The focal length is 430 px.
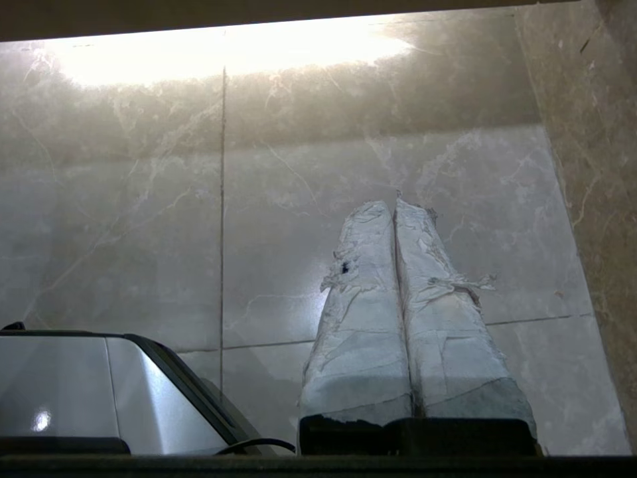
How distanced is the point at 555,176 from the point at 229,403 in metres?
0.617

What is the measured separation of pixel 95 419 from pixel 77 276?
35.9 centimetres

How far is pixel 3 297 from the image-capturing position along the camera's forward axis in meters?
0.680

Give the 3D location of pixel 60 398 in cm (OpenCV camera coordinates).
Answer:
(-22.9, 14.2, 39.2)

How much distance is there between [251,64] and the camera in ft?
2.572

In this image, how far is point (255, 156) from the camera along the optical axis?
2.370 ft

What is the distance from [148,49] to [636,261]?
87.2cm

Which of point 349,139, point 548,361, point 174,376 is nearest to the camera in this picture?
point 174,376

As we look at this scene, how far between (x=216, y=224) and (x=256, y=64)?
12.38 inches

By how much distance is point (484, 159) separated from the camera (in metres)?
0.684

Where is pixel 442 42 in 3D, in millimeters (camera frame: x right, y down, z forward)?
(231, -366, 767)

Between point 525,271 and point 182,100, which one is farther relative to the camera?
point 182,100

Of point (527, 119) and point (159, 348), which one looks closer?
point (159, 348)

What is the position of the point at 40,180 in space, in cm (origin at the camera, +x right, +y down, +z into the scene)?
(-46.5, -9.9, 74.4)

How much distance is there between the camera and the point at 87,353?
402mm

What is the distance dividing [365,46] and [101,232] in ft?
1.831

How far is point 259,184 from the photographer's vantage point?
0.704m

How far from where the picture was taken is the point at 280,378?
23.80 inches

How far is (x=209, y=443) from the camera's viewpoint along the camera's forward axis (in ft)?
1.225

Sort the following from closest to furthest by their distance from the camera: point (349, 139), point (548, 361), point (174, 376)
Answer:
1. point (174, 376)
2. point (548, 361)
3. point (349, 139)

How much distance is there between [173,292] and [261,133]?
0.299 m

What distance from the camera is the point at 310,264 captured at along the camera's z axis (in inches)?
25.71
